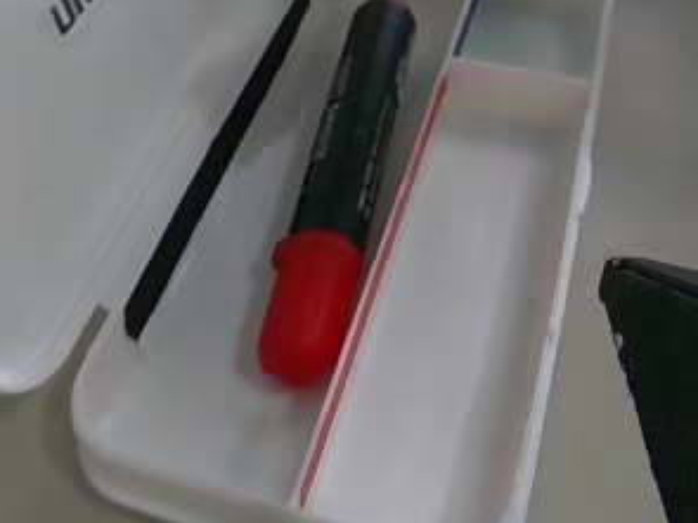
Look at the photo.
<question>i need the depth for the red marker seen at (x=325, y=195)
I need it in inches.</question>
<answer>8.4 in.</answer>
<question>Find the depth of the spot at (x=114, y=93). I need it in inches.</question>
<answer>8.3 in.</answer>
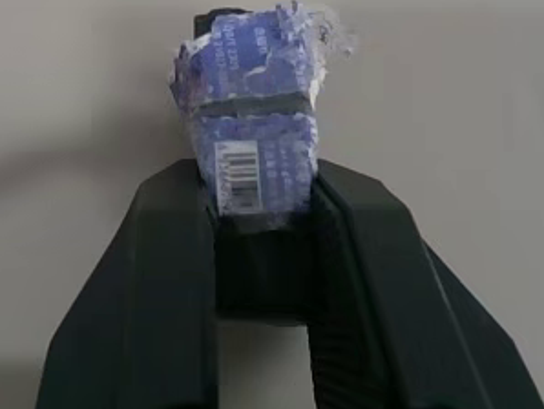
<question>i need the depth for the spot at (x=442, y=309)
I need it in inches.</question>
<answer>2.7 in.</answer>
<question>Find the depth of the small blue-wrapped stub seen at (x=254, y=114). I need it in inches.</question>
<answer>3.5 in.</answer>
